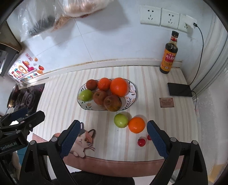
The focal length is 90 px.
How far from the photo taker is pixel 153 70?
17.14 inches

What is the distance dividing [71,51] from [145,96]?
0.449m

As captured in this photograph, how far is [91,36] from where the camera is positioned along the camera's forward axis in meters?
0.324

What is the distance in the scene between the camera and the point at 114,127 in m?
0.343

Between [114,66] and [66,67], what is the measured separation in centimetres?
32.2

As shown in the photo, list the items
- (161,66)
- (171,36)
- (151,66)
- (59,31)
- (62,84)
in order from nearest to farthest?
(171,36), (59,31), (161,66), (151,66), (62,84)

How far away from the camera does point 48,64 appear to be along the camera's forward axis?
464mm

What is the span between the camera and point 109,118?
0.363m

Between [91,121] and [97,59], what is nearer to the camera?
[91,121]

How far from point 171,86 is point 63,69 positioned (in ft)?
2.161

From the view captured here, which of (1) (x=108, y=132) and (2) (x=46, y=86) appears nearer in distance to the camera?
(1) (x=108, y=132)

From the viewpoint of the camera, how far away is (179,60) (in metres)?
0.386

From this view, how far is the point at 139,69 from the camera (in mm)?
453

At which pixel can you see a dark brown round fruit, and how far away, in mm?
(91, 84), 390 mm

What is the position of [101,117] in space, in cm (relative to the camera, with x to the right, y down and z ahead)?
(-4.9, 8.8, 37.0)

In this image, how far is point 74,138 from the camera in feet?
0.286

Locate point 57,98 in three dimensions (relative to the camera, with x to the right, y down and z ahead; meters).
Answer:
(-0.342, 0.011, 0.460)

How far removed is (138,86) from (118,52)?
20.0 centimetres
